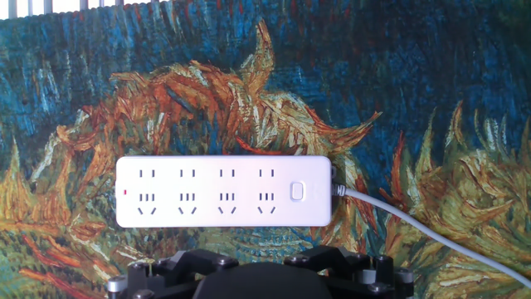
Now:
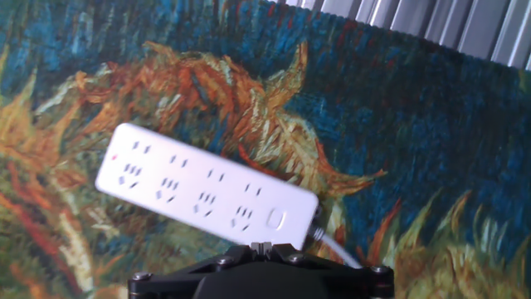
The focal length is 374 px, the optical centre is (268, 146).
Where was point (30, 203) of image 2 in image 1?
[59, 267]
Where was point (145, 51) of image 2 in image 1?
[114, 84]
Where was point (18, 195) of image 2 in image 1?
[45, 264]
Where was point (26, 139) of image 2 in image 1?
[31, 208]
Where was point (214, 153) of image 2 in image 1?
[216, 154]
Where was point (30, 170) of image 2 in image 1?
[47, 236]
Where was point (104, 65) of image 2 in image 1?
[79, 111]
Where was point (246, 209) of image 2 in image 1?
[267, 193]
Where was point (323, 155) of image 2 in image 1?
[318, 118]
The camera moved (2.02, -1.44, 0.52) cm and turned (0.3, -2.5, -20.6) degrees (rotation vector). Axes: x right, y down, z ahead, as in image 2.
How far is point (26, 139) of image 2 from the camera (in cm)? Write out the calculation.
In image 1: (31, 208)
Lens distortion: small
Corrected for the turn = (31, 208) rotated by (-0.3, 2.5, 20.6) degrees = (46, 126)
Disparity in x = 46 - 26 = 20 px
Pixels from centre = 46 - 268 = -222 px
Depth = (focal length * move right - pixels from centre * move ahead) / disparity = (374 * 2.02 - (-222) * 0.52) / 20 = (755.48 - (-115.44)) / 20 = 870.92 / 20 = 43.5 cm
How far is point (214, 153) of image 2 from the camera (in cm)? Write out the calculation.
In image 1: (216, 154)
Lens distortion: small
Corrected for the turn = (216, 154) rotated by (-0.3, 2.5, 20.6) degrees = (232, 140)
Disparity in x = 232 - 214 = 18 px
Pixels from centre = 232 - 268 = -36 px
Depth = (focal length * move right - pixels from centre * move ahead) / disparity = (374 * 2.02 - (-36) * 0.52) / 18 = (755.48 - (-18.72)) / 18 = 774.2 / 18 = 43.0 cm
